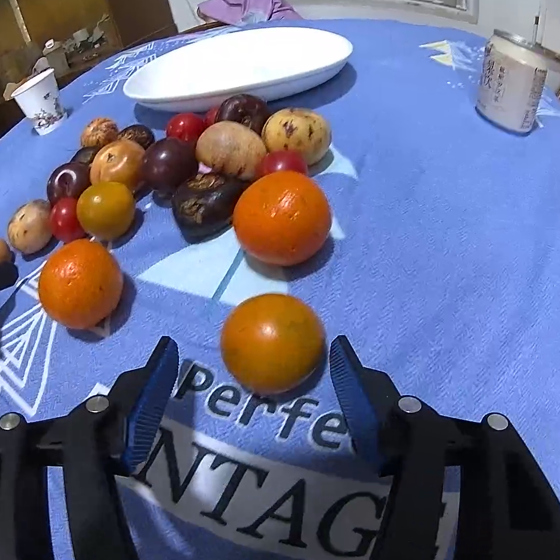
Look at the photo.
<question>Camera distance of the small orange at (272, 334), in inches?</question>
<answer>Roughly 4.0 in from the viewpoint.</answer>
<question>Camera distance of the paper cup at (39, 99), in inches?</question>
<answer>Roughly 12.8 in from the viewpoint.</answer>
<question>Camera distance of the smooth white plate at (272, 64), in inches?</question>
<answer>Roughly 13.0 in from the viewpoint.</answer>
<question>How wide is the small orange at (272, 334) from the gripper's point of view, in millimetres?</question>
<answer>My estimate is 36 mm.</answer>
